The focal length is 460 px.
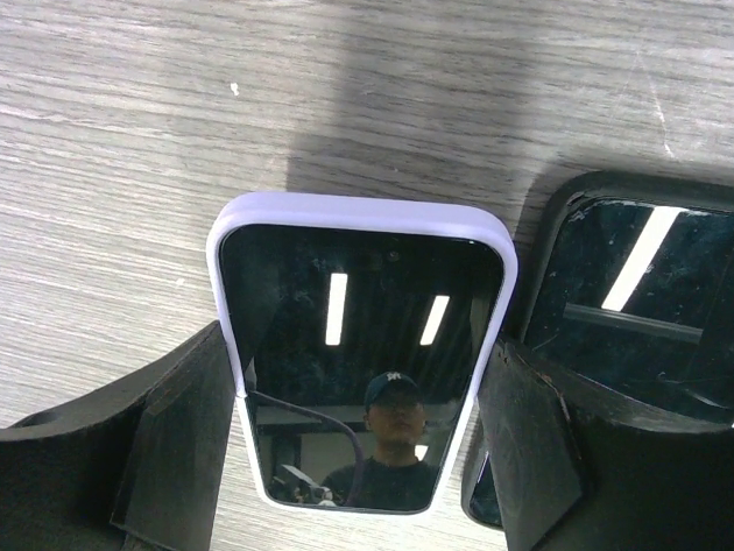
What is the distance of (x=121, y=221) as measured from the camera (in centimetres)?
15.3

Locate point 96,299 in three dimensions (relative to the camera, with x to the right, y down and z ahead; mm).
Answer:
(-104, 9, 175)

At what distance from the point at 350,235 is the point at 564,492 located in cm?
6.7

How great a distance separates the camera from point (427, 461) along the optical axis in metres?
0.15

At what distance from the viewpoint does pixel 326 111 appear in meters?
0.12

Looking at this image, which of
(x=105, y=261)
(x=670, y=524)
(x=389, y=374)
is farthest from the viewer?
(x=105, y=261)

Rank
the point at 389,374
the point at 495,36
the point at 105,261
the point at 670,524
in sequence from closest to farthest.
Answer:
1. the point at 670,524
2. the point at 495,36
3. the point at 389,374
4. the point at 105,261

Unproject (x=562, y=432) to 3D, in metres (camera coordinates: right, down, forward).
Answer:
(0.035, 0.028, 0.082)

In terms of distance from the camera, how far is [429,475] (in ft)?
0.52

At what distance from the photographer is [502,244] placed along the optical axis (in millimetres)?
105

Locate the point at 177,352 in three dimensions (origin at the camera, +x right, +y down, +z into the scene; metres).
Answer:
(-0.047, 0.019, 0.112)

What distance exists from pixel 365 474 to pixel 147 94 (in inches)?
5.48

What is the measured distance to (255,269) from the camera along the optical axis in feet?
0.37

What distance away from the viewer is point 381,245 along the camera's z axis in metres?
0.11

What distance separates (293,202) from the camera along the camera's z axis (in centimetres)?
10.7

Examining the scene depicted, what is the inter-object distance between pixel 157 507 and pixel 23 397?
0.614 ft

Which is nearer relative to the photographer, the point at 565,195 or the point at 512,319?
the point at 565,195

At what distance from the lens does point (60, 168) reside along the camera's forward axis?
147mm

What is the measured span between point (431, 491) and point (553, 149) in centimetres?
12.3

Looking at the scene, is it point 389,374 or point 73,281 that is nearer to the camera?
point 389,374

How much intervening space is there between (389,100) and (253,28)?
3.9cm

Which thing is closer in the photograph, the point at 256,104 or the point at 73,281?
the point at 256,104

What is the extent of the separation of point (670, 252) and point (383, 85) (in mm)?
84
